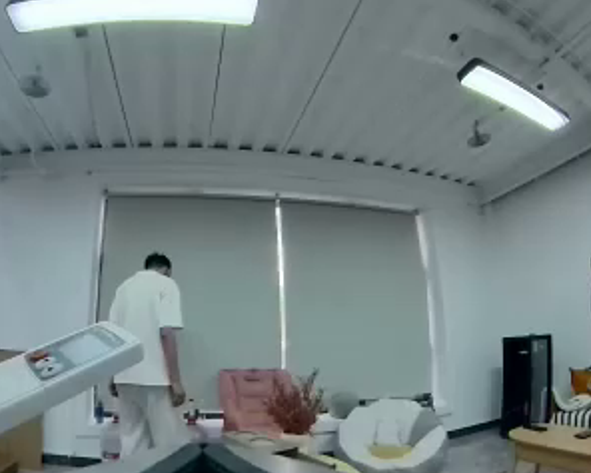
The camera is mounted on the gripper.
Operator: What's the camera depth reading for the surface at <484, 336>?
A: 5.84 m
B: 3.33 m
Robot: B
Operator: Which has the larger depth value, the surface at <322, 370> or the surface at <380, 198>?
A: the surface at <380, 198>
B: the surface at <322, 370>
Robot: A
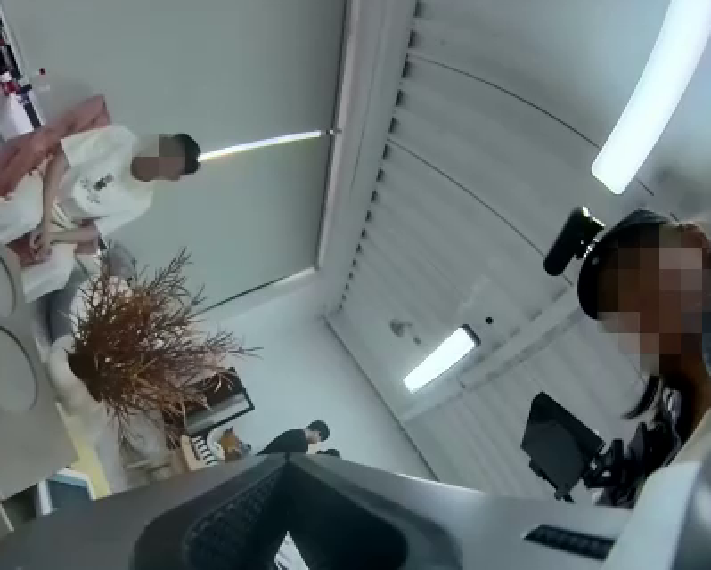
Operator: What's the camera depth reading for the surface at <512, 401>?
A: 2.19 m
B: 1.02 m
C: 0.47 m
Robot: A
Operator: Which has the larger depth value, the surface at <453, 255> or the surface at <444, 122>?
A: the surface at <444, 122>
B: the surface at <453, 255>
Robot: B
